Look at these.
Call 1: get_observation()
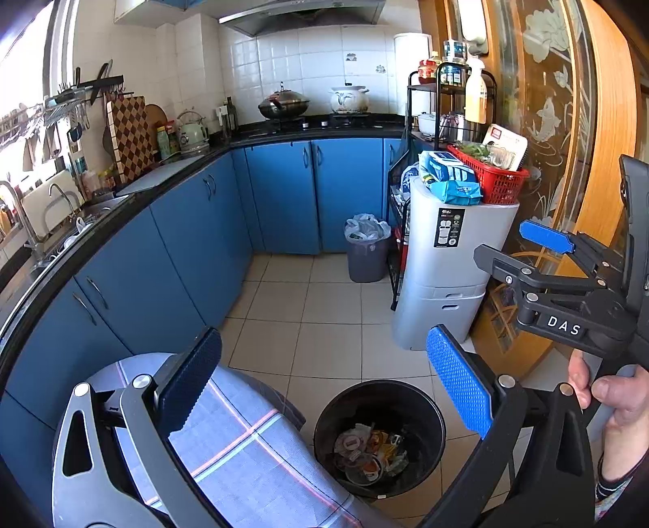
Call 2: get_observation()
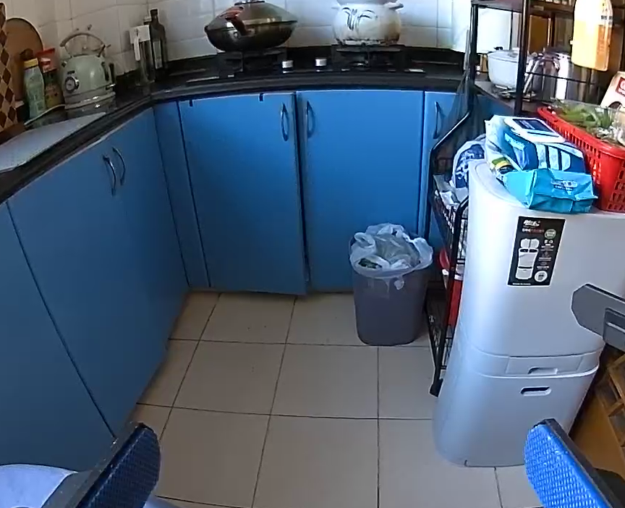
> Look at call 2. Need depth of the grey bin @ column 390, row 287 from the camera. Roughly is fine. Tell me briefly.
Depth: 125 cm.
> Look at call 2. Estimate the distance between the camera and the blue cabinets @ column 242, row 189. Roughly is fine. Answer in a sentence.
It's roughly 141 cm from the lens.
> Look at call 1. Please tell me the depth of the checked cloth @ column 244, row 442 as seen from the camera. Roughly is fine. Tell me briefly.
Around 27 cm.
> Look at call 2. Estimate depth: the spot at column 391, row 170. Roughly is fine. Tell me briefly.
Depth: 134 cm.
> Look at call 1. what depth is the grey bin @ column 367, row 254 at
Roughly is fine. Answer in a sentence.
It's about 126 cm away.
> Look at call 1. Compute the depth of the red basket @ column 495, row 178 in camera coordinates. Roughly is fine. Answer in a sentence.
It's roughly 52 cm from the lens.
